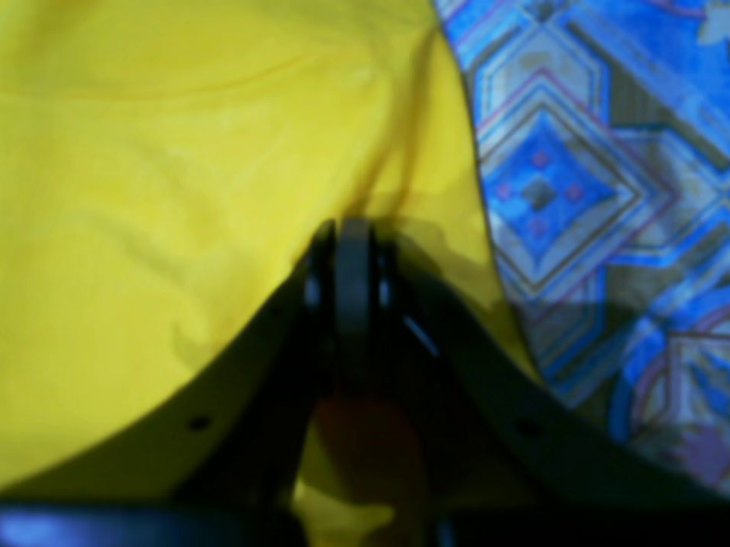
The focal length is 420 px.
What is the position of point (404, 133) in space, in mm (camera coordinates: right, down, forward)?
(12, -42, 125)

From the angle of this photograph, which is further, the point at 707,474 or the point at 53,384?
the point at 53,384

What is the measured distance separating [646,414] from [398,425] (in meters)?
0.063

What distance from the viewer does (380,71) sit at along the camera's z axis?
0.128 m

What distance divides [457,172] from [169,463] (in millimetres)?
101

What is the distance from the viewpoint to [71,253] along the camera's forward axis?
13.9cm

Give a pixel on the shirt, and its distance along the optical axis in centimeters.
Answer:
(448, 193), 12.1 centimeters

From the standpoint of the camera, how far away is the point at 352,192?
0.125 meters

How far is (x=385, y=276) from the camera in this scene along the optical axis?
9.5cm

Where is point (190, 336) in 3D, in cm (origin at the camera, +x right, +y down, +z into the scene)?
(-5.4, 1.9, 12.9)

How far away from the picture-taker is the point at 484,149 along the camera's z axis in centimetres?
12.0

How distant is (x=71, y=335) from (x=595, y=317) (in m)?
0.160

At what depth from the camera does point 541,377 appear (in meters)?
0.111

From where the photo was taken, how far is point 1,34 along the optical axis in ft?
0.506

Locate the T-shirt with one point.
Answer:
[65,229]

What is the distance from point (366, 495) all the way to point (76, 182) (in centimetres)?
13.8

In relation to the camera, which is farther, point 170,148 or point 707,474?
point 170,148

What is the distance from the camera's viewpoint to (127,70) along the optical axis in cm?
14.3
